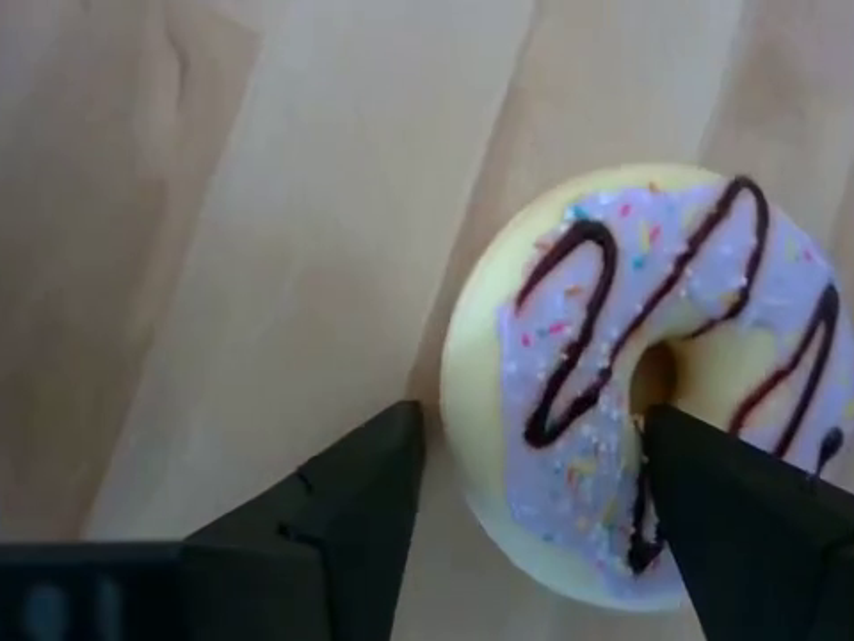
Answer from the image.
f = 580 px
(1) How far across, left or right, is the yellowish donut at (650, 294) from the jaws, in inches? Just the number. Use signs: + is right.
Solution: +0.7
